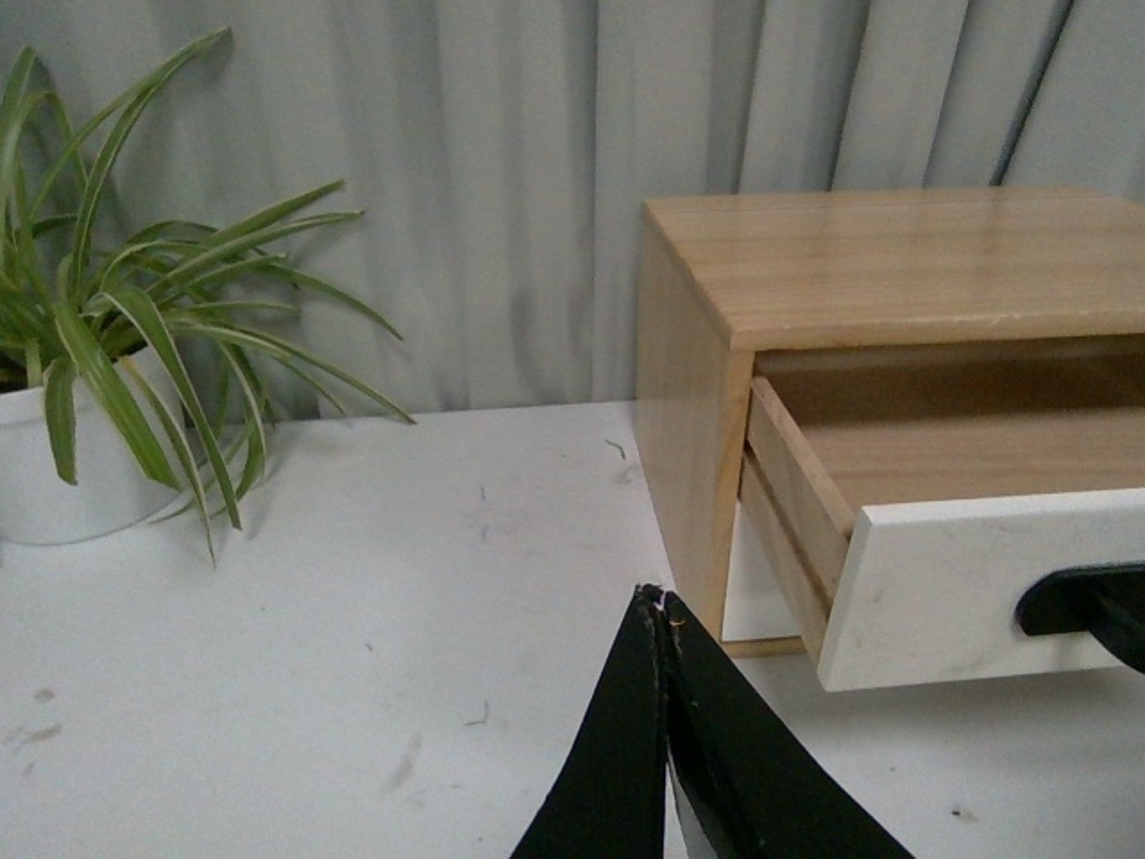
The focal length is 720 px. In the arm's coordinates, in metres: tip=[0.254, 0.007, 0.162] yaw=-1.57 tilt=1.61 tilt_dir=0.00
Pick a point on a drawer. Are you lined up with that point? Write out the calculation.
Drawer: at (966, 573)
Where the gripper would land, going straight down: below the picture
Error right in the picture ≈ 0.119 m
Error up in the picture ≈ 0.098 m
Picture right, in the arm's axes = (cos(yaw), sin(yaw)) = (cos(-1.57), sin(-1.57)) = (0.001, -1.000)
Picture up, in the arm's axes = (-sin(yaw), cos(yaw)) = (1.000, 0.001)
Move = error right * picture right + error up * picture up = 0.119 * (0.001, -1.000) + 0.098 * (1.000, 0.001) = (0.098, -0.119) m
Target = tip + move = (0.254, 0.007) + (0.098, -0.119) = (0.352, -0.112) m
Length of the move = sqrt(0.098^2 + (-0.119)^2) = 0.154 m
Lined up (within 0.02 m)? 0.154 >= 0.02, so no
